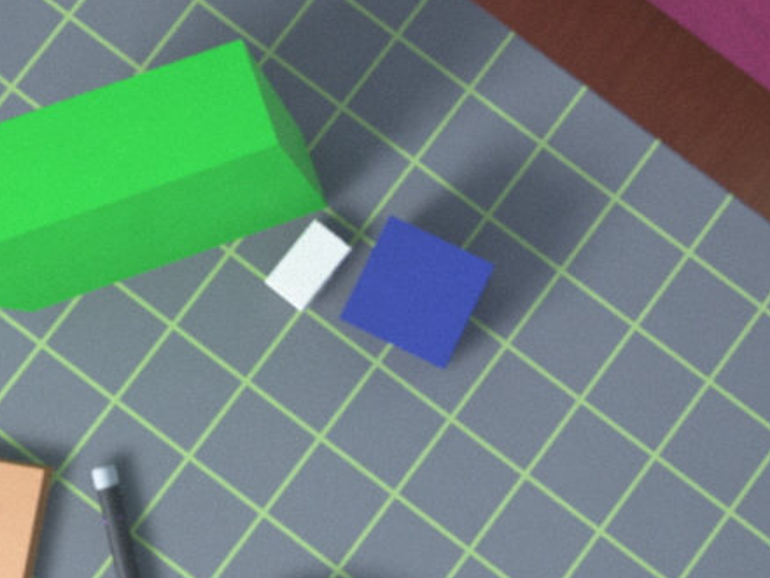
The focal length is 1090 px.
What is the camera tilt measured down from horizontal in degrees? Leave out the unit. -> 84
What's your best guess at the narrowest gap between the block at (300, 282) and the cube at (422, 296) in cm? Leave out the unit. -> 1.5
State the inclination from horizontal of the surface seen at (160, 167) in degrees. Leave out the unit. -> 0
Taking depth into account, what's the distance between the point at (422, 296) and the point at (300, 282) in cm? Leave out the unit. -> 7.5
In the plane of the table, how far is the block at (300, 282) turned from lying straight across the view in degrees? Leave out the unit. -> 51
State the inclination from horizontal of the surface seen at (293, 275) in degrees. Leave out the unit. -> 0
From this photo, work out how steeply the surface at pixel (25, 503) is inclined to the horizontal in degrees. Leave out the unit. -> 0
